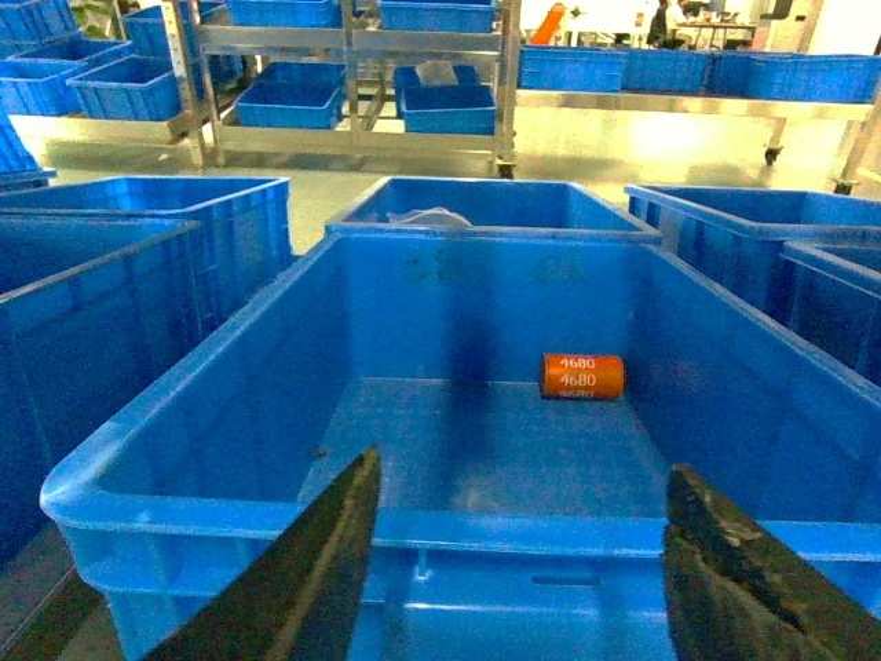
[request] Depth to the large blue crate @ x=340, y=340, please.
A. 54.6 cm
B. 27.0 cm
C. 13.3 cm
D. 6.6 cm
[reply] A
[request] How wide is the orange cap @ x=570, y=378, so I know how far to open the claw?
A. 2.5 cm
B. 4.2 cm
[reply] B
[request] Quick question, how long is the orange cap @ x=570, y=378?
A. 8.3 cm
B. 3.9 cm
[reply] A
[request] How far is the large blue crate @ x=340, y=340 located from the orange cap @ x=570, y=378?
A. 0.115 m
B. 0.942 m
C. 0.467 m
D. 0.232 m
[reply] D
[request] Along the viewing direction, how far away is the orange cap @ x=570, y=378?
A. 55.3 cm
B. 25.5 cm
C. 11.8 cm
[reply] A
